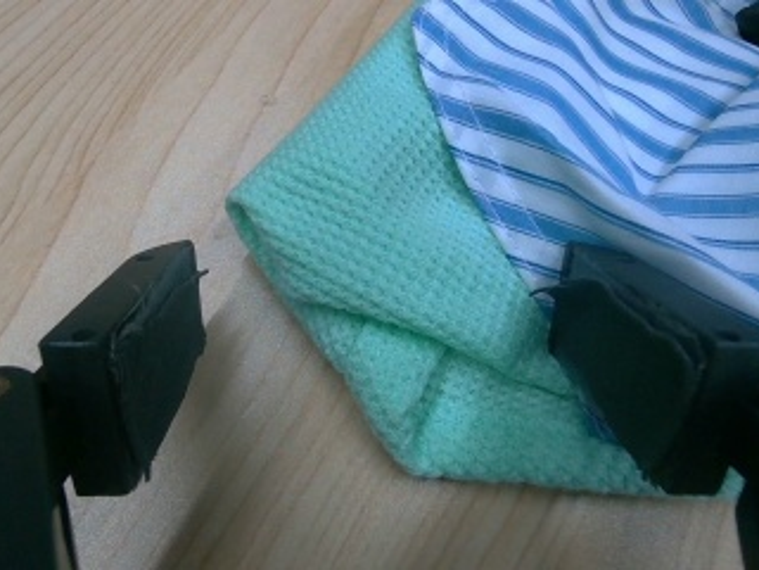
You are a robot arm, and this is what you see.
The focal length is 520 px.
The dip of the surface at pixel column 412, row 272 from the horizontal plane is 5°.
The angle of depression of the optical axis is 64°.
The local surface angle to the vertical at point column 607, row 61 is 77°.
